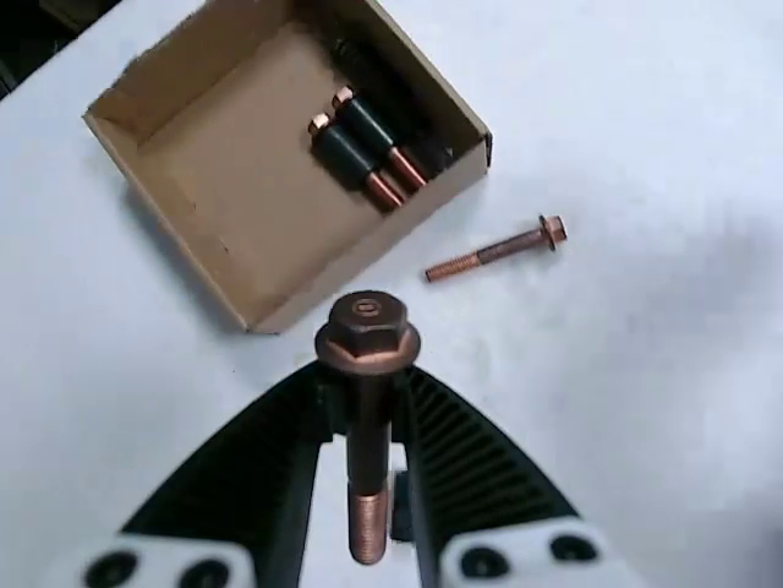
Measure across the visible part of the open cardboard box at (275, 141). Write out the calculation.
Real size ≈ 15.1 cm
Endpoints: (165, 228), (409, 37)
Size in the image = √((409 - 165)² + (228 - 37)²) = 310 px
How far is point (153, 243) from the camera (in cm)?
33.5
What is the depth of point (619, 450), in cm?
27.9
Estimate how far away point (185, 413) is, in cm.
32.0
